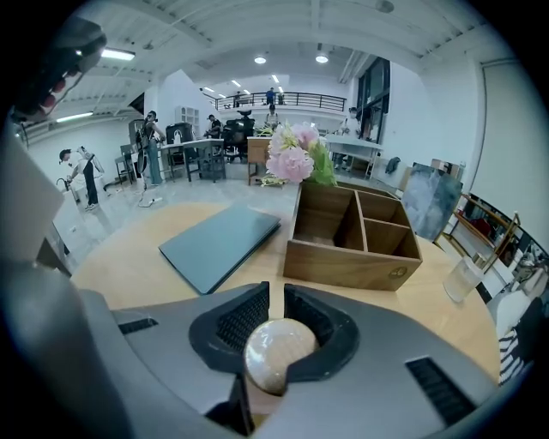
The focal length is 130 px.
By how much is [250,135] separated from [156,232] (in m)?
3.158

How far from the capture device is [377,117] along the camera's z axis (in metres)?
3.004

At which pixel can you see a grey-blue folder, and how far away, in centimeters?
[218, 243], 21.9 centimeters

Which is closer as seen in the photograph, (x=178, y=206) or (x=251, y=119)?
(x=178, y=206)

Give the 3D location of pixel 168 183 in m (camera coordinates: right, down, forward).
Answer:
(-2.386, -0.799, 2.302)

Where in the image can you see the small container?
(279, 353)

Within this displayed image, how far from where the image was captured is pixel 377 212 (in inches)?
7.67

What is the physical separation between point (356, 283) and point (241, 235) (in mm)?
208

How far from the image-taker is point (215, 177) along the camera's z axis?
2.471 meters

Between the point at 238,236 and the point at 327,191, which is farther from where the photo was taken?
the point at 238,236

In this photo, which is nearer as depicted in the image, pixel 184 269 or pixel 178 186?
pixel 184 269

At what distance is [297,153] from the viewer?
0.437 feet

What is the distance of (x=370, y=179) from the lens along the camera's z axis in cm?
226.0

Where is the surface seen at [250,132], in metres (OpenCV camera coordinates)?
(-0.600, -2.020, 2.640)

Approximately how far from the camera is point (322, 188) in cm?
20.3

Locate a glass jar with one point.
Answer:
[463, 279]

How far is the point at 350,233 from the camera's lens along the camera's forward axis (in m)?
0.183

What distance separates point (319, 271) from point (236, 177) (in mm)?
2705

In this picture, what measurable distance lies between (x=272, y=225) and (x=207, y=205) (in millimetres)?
231

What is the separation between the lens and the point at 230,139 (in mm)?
2687

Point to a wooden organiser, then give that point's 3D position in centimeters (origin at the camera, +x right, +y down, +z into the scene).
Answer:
[352,237], at (11.2, 2.7, 17.5)
